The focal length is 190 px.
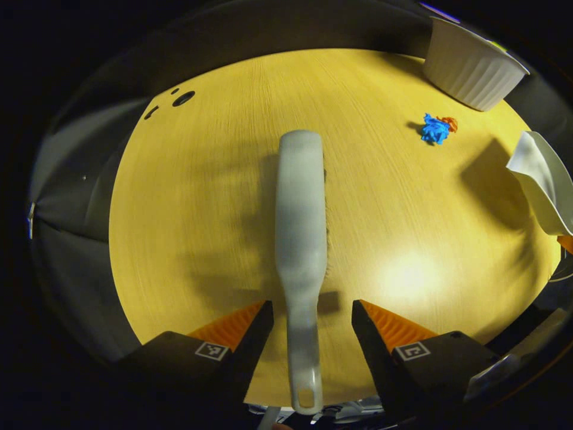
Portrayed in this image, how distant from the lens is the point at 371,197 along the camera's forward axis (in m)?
0.17

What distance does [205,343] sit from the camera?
0.228 ft

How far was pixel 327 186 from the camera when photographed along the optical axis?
17.9 centimetres

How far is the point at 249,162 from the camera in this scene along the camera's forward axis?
194 millimetres

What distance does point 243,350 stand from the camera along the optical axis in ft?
0.25

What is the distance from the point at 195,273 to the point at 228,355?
0.439 ft

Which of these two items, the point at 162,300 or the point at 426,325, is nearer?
the point at 426,325

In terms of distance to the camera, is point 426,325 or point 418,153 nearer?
point 426,325

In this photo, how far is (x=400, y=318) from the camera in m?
0.09

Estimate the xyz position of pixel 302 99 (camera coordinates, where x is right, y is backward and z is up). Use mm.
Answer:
(16, -206, 170)

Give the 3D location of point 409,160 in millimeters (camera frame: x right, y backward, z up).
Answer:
(131, -169, 68)

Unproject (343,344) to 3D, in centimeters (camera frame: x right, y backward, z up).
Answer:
(5.1, -14.1, -14.6)

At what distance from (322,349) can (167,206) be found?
0.25 meters

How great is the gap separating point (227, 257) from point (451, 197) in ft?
0.82

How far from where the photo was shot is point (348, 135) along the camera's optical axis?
187 millimetres

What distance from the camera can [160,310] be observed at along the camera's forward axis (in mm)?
176

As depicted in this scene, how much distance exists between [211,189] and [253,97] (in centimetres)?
15.9

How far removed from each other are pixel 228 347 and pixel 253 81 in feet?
1.15

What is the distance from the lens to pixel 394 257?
0.15m

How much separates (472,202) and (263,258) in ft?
0.82
